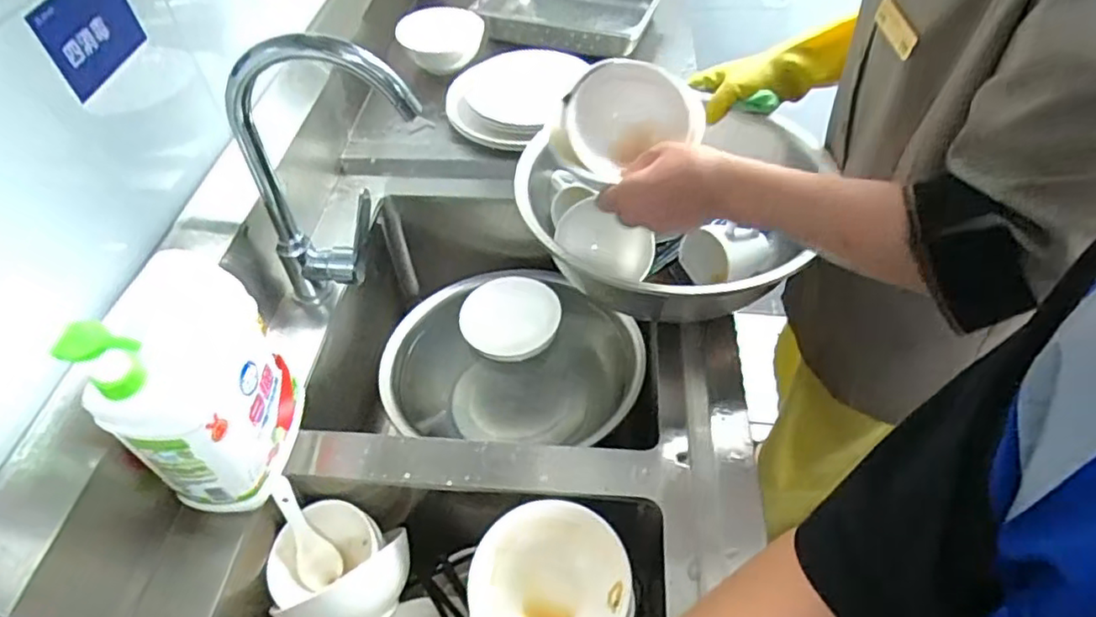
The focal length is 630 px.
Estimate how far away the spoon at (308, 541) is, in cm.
66.3
